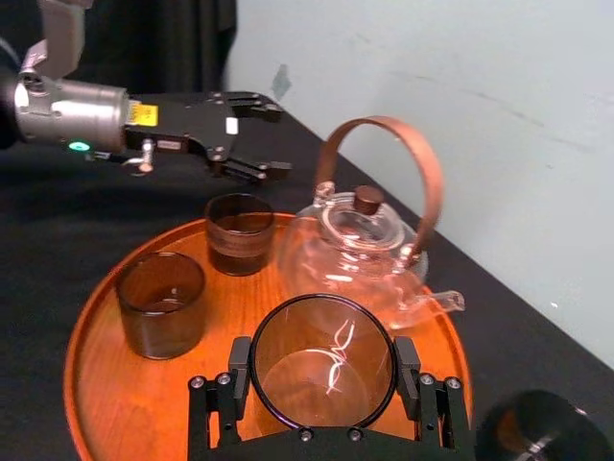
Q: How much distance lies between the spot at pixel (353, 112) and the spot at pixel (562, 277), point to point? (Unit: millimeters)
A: 402
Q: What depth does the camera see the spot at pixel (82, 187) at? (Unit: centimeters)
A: 47.2
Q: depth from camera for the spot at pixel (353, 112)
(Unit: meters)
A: 0.646
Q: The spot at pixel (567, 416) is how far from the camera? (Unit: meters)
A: 0.273
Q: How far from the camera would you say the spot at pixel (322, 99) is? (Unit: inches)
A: 27.9
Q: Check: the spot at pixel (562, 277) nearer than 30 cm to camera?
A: No
